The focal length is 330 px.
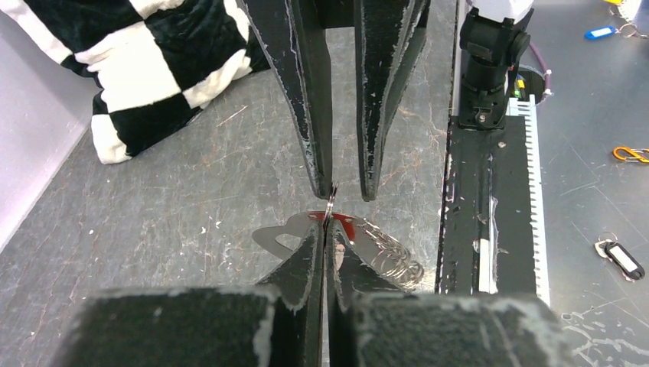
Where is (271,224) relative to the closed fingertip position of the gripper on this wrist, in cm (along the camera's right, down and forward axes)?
(-8.6, 4.2, 35.2)

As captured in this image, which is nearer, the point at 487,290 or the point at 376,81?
the point at 376,81

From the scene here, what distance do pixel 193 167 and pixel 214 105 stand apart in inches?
5.55

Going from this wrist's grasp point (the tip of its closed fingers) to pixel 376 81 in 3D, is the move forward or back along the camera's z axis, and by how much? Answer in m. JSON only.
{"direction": "back", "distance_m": 0.045}

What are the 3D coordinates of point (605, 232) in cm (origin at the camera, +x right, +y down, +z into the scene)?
(35.3, 6.2, 41.9)

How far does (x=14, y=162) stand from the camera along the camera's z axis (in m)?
0.587

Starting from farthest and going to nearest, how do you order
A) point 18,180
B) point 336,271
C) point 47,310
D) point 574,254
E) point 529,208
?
1. point 18,180
2. point 47,310
3. point 529,208
4. point 574,254
5. point 336,271

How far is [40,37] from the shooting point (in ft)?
1.753

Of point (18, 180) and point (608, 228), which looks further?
point (18, 180)

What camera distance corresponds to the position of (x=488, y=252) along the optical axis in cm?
43.0

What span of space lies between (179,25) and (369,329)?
2.052 feet

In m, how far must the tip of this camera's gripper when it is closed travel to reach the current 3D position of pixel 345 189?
0.363

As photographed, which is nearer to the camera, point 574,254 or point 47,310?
point 574,254

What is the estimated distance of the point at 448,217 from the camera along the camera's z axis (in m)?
0.464

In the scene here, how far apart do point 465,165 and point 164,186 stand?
19.57 inches

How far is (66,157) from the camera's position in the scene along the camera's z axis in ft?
2.106

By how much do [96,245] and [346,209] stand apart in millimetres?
408

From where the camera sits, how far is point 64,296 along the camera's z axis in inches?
19.47

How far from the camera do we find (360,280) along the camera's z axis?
0.083 metres

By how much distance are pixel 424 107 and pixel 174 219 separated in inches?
17.91

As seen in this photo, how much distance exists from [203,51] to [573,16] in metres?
0.681

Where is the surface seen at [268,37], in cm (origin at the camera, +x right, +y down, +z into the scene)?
(-1.9, -4.6, 10.2)

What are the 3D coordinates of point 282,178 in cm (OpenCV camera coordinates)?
(-7.6, -1.0, 53.9)

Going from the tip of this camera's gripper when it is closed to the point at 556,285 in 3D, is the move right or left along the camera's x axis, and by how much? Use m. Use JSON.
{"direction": "right", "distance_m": 0.278}

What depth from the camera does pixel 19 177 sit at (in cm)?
59.5

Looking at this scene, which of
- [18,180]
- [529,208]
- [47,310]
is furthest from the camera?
[18,180]

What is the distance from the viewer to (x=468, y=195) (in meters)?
0.474
